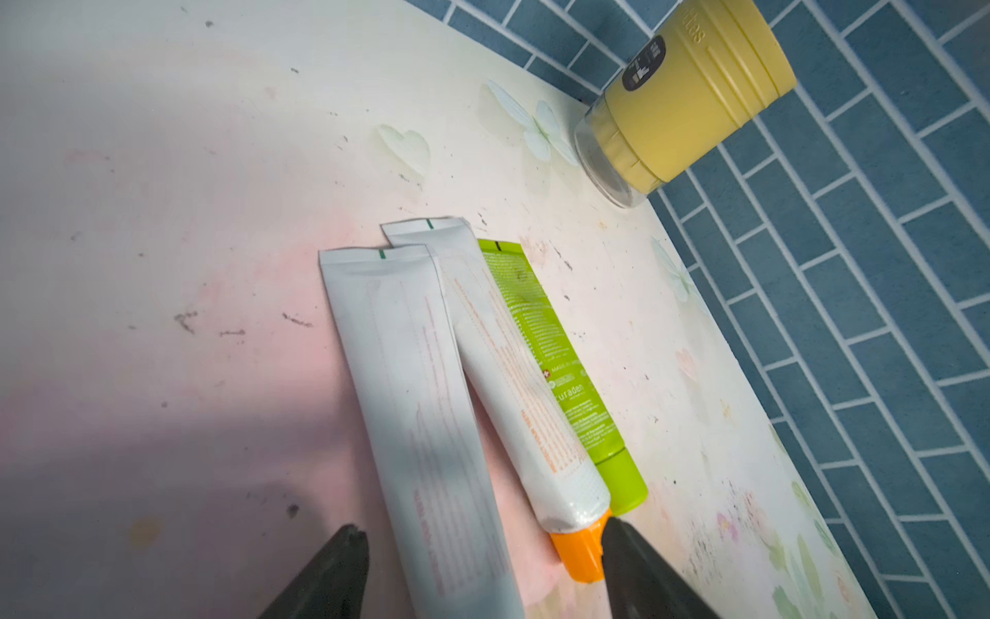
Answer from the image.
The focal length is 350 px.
Estimate the straight-line distance from the gripper tips to the green tube near 547,349.
Answer: approximately 103 mm
How much further along its pointing direction must the tool tip go to reach the level of the orange-capped tube near 514,385?
Answer: approximately 64 mm
left or right of the jaws: the orange-capped tube near 514,385
Answer: right
